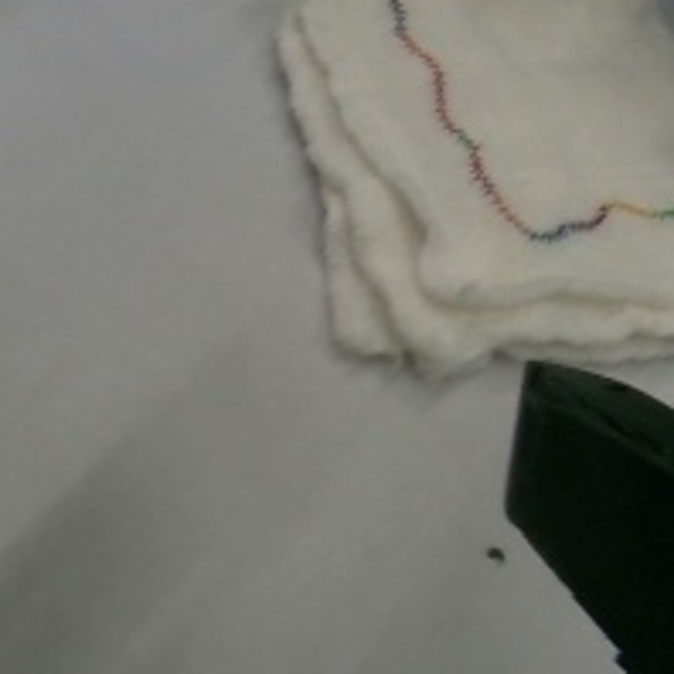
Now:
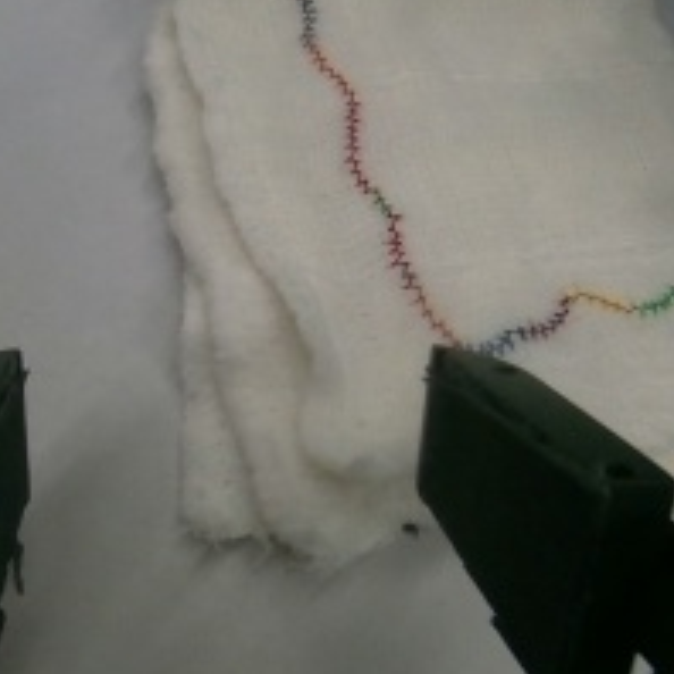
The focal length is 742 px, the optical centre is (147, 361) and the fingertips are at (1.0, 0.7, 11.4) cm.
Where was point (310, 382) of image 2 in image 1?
[424, 247]
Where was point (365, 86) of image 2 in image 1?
[446, 62]
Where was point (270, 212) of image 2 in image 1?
[386, 141]
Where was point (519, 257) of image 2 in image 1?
[568, 176]
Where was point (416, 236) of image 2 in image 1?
[492, 160]
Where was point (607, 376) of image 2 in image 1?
[639, 255]
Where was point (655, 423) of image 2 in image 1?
out of view
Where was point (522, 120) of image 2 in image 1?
[564, 87]
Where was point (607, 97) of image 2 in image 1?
[628, 73]
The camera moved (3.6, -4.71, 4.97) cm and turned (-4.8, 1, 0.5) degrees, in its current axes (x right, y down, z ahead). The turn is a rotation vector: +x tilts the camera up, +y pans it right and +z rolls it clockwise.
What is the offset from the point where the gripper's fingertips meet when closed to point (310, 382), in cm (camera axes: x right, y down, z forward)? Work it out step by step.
In image 1: (424, 247)
Lens distortion: small
Corrected for the turn = (424, 247) rotated by (4.8, -1, -0.5) degrees = (413, 181)
Disparity in y = 181 - 382 = -201 px
Pixels from centre = 181 - 361 = -180 px
Depth = (focal length * move down - pixels from centre * move ahead) / disparity = (742 * (-4.71) - (-180) * 4.97) / (-201) = (-3494.82 - (-894.6)) / (-201) = -2600.22 / (-201) = 12.9 cm
Right of the camera = (x - centre x) * depth / focal length = (310 - 147) * 12.9 / 742 = 2.8 cm
Down from the camera = (y - centre y) * depth / focal length = (382 - 361) * 12.9 / 742 = 0.4 cm
Offset = (right, down, depth) - fingertips = (2.8, 0.4, 12.9) - (1.0, 0.7, 11.4) = (1.8, -0.3, 1.5) cm
Between the fingers? no
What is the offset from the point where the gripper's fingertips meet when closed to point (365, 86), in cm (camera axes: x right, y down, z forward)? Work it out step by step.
In image 1: (446, 62)
Lens distortion: small
Corrected for the turn = (446, 62) rotated by (4.8, -1, -0.5) degrees = (439, -13)
Disparity in y = -13 - 86 = -99 px
Pixels from centre = -13 - 361 = -374 px
Depth = (focal length * move down - pixels from centre * move ahead) / disparity = (742 * (-4.71) - (-374) * 4.97) / (-99) = (-3494.82 - (-1858.78)) / (-99) = -1636.04 / (-99) = 16.5 cm
Right of the camera = (x - centre x) * depth / focal length = (365 - 147) * 16.5 / 742 = 4.8 cm
Down from the camera = (y - centre y) * depth / focal length = (86 - 361) * 16.5 / 742 = -6.1 cm
Offset = (right, down, depth) - fingertips = (4.8, -6.1, 16.5) - (1.0, 0.7, 11.4) = (3.8, -6.8, 5.1) cm
Between the fingers? no
